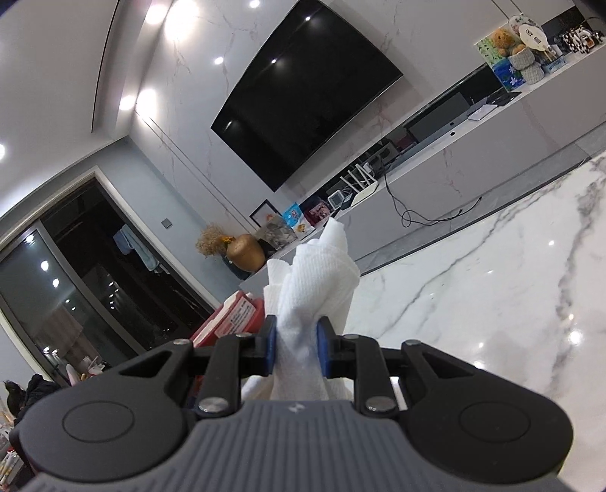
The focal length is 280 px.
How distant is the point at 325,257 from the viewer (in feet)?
0.488

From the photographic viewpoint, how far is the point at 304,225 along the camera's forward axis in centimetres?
209.2

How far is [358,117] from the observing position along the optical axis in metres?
1.566

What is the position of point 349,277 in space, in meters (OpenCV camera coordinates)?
(0.027, 0.011, 0.149)

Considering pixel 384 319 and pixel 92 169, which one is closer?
pixel 384 319

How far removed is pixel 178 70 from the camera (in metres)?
1.858

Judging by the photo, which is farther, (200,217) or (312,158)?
(200,217)

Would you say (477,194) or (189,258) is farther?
(189,258)

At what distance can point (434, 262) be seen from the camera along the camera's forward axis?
403 mm

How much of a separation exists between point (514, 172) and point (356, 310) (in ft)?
3.975

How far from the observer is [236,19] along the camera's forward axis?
1.401 metres

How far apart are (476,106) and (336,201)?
1.165 metres

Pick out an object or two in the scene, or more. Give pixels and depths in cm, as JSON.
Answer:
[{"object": "bunched white paper towel", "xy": [314, 273], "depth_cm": 14.4}, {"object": "lid", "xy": [227, 322], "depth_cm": 17.5}]

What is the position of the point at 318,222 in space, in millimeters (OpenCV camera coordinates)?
(158, -264, 2200)

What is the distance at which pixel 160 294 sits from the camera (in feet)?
10.421

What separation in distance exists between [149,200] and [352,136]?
2.240m

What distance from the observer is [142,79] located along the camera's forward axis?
2073mm

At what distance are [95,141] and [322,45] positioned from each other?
2.610 metres
